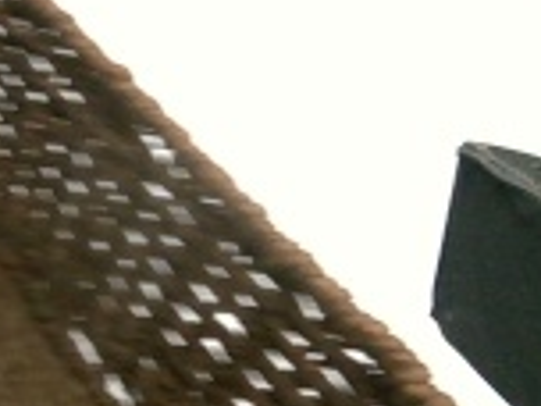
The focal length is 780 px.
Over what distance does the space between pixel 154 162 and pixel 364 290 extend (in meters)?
0.17

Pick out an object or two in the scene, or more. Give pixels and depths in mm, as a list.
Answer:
- inner wall (169, 300): 215 mm

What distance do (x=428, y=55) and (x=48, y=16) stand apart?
33.1 cm

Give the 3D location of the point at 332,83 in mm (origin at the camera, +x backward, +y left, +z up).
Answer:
(-436, -32, 64)

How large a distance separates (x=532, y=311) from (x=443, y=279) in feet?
0.07

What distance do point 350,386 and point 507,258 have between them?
8.3cm

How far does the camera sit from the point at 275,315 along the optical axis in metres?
0.19

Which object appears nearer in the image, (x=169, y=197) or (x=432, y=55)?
(x=169, y=197)

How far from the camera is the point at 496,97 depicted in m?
0.49

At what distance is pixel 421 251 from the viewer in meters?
0.38

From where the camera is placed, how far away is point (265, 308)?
0.19 m

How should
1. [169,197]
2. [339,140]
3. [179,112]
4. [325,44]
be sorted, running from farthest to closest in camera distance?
1. [325,44]
2. [339,140]
3. [179,112]
4. [169,197]

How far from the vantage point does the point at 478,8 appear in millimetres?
552

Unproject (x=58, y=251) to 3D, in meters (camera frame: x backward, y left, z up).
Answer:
(-0.246, 0.069, -0.016)

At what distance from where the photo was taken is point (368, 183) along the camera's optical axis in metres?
0.39

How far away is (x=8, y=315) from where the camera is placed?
264mm

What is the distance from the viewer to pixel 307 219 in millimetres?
362

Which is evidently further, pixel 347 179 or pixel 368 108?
pixel 368 108
